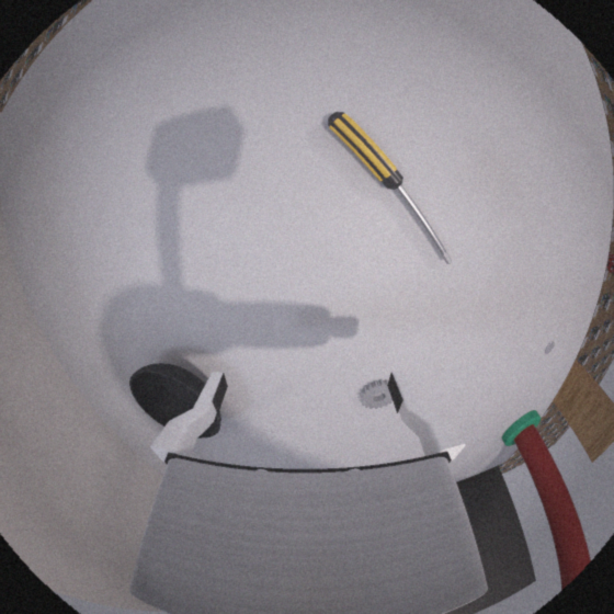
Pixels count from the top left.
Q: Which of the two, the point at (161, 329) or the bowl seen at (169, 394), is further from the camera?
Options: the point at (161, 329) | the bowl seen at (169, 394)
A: the bowl seen at (169, 394)
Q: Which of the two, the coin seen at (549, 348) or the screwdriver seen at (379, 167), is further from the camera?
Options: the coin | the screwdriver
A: the coin
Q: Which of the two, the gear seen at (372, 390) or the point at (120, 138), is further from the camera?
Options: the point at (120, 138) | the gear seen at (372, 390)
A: the gear seen at (372, 390)
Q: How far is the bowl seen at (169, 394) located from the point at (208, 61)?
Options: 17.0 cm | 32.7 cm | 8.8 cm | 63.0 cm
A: 32.7 cm
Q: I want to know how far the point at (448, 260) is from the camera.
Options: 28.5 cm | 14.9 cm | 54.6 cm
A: 14.9 cm
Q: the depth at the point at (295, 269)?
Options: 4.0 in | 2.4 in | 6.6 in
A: 6.6 in
